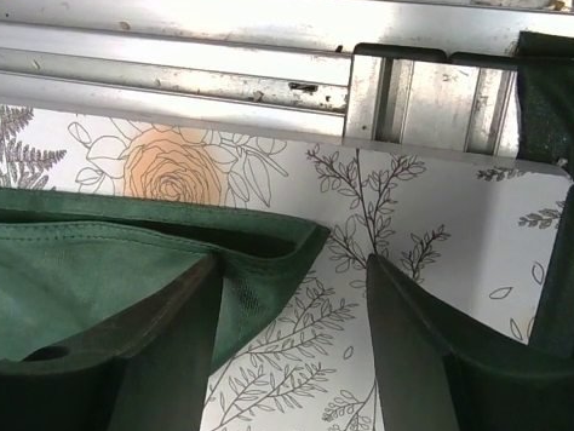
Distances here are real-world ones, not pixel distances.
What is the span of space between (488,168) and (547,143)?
0.023 m

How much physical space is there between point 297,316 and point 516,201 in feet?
0.264

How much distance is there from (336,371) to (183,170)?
0.088 meters

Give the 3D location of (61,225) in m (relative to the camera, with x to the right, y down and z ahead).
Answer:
(-0.084, 0.004, 0.179)

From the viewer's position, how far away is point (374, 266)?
13.3cm

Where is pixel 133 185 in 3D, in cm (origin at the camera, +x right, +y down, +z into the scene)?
(-5.5, -1.1, 17.2)

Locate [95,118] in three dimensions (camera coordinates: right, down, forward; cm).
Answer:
(-6.8, -3.5, 16.9)

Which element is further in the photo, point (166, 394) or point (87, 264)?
point (87, 264)

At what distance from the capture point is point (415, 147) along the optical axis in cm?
15.1

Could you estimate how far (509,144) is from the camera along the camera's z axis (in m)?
0.144

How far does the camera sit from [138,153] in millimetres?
168

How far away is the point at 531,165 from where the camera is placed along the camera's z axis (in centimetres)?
13.7

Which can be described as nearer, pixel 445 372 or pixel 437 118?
pixel 445 372

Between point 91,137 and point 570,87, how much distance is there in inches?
6.22

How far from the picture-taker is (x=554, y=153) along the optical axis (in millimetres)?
140

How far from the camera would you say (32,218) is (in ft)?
0.614

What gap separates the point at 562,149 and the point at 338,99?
0.072 meters

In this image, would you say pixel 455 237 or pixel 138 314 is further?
pixel 455 237

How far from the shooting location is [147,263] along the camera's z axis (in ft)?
0.574

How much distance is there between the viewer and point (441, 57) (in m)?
0.145

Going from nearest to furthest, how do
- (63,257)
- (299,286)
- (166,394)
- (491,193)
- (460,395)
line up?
(460,395)
(166,394)
(491,193)
(299,286)
(63,257)

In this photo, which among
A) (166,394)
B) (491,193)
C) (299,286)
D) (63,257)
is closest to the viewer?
(166,394)

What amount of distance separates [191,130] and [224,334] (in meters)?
0.073
